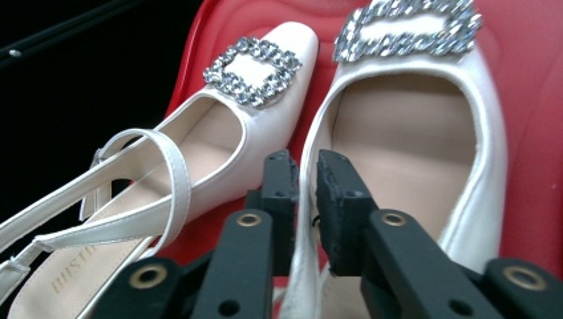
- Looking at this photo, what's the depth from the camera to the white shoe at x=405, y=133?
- 5.8 in
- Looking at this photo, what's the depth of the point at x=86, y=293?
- 5.8 in
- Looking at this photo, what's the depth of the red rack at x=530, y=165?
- 4.8 in
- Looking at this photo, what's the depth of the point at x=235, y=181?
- 6.2 in
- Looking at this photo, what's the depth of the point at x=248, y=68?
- 6.4 in
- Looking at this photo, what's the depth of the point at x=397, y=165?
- 5.5 in
